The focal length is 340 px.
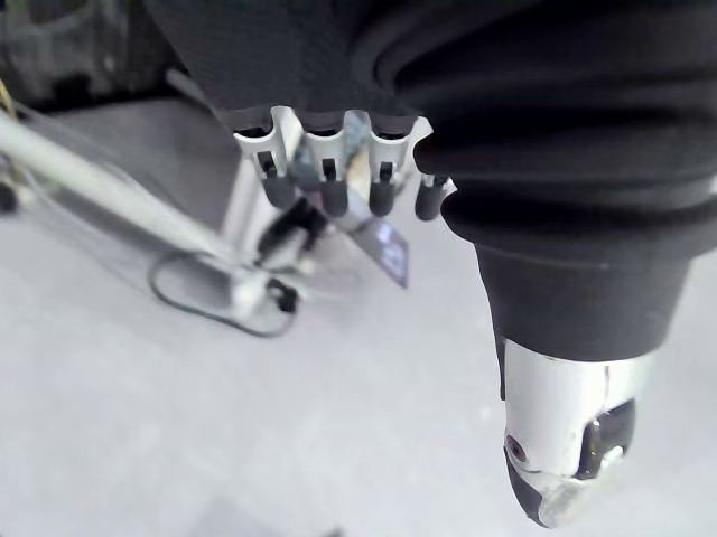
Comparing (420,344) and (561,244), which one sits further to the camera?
(420,344)

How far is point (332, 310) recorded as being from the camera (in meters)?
0.81

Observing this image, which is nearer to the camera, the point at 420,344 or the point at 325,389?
the point at 325,389

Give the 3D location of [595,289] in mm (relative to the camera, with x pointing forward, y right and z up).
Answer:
(86, 57, -3)

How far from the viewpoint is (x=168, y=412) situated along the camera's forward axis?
49.6cm

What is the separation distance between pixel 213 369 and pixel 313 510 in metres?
0.27

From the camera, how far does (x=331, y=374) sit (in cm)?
67.2

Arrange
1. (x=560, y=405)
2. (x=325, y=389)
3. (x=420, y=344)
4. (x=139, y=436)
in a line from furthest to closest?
(x=420, y=344)
(x=325, y=389)
(x=139, y=436)
(x=560, y=405)

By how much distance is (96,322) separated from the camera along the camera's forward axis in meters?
0.54

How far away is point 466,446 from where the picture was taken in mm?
679

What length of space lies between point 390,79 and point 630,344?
9.9cm

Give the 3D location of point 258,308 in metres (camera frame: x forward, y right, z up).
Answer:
(0.672, -0.219, -0.059)

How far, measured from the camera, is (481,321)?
40.98 inches

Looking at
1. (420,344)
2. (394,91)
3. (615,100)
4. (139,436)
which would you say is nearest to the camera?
(615,100)

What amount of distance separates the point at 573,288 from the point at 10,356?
0.66 metres

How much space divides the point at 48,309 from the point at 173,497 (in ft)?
1.13

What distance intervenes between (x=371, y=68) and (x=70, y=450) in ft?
1.85

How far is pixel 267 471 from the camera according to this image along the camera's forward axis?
495 millimetres

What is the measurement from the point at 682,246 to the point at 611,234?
0.041 ft

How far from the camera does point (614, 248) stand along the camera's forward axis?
6.2cm

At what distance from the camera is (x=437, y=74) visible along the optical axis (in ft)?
0.20

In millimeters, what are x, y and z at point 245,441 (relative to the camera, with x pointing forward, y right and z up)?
(513, -185, -246)

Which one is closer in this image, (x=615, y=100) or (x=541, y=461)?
(x=615, y=100)
